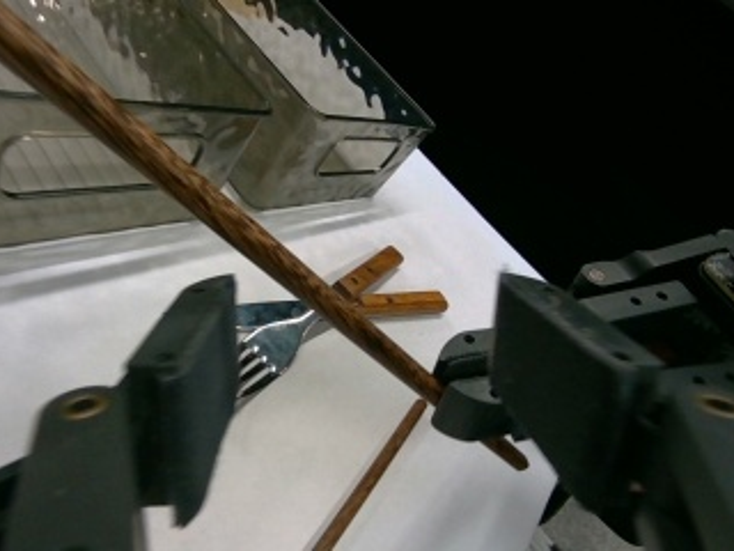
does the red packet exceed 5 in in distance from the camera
This photo doesn't show any red packet.

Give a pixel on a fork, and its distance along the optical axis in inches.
column 269, row 334, 9.6 in

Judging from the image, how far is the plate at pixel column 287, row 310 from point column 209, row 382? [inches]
I don't see any plate in this image.

